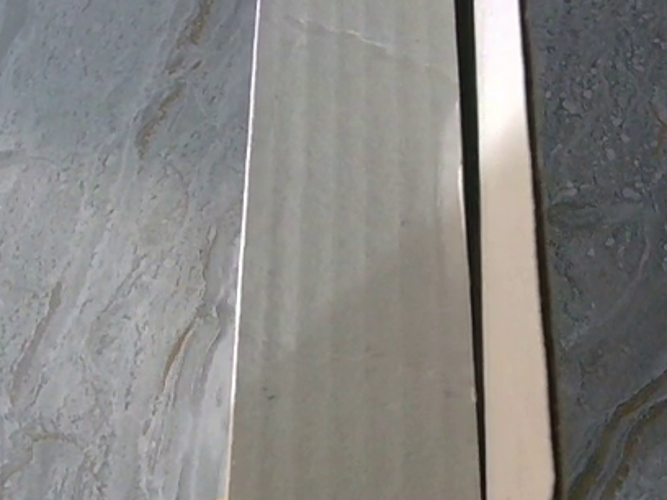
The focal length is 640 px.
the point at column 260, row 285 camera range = 0.068 m
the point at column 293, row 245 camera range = 0.069 m
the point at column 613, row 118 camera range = 0.218 m
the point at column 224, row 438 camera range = 0.209 m
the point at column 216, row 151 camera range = 0.251 m
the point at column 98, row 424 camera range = 0.221 m
